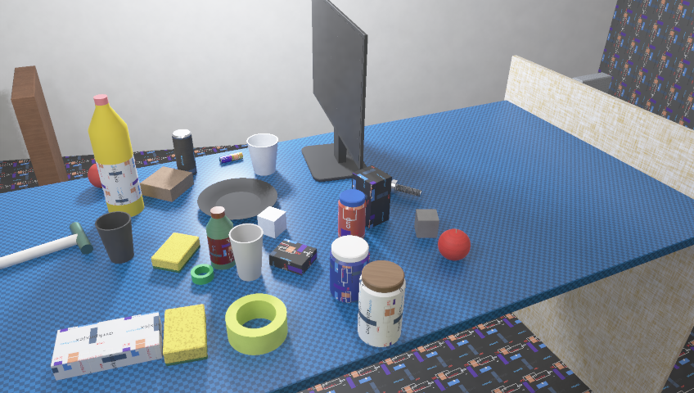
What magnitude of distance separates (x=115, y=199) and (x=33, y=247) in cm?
21.2

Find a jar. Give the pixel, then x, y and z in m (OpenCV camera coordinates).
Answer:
(380, 303), at (0.061, 0.191, 0.965)

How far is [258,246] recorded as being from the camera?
1140 millimetres

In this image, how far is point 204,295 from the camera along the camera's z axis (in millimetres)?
1142

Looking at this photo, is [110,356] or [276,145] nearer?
[110,356]

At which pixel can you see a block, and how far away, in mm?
[426, 223], 1310 mm

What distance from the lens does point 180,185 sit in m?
1.470

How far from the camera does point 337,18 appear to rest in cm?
139.0

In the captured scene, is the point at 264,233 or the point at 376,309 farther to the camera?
the point at 264,233

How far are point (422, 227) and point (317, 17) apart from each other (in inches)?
28.46

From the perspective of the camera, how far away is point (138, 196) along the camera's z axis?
1.386 metres

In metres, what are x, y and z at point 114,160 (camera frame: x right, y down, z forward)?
(-0.556, -0.087, 1.296)

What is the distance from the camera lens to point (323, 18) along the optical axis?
153.6 cm

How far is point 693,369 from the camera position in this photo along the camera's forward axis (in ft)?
6.989

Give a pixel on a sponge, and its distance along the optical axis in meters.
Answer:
(185,335), 1.000 meters

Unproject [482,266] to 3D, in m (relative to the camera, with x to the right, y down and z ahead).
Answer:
(0.311, 0.161, 1.242)

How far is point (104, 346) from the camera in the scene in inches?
38.22

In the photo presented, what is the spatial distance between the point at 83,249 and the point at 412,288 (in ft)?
2.476

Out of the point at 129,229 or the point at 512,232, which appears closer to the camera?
the point at 129,229

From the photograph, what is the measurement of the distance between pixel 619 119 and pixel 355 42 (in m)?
0.928
